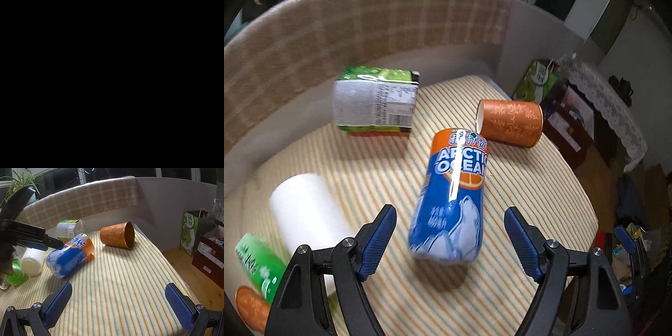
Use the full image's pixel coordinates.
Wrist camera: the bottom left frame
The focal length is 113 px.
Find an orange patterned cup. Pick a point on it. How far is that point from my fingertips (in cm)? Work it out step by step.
Where the fingertips would meet: pixel (118, 280), depth: about 12.9 cm
Orange patterned cup: pixel (118, 238), depth: about 28.8 cm
Forward = object depth - fingertip depth = 28.8 - 12.9 = 15.9 cm
Right of the fingertips: about 0.0 cm
Down from the fingertips: about -6.6 cm
Total distance = sqrt(forward^2 + right^2 + down^2) = sqrt(15.9^2 + 0.0^2 + (-6.6)^2) = 17.2 cm
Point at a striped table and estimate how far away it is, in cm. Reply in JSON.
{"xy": [116, 286], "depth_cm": 21.2}
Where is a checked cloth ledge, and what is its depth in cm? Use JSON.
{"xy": [84, 203], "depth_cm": 40.4}
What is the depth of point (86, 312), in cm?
17.1
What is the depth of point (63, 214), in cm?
40.1
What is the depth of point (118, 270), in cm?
25.1
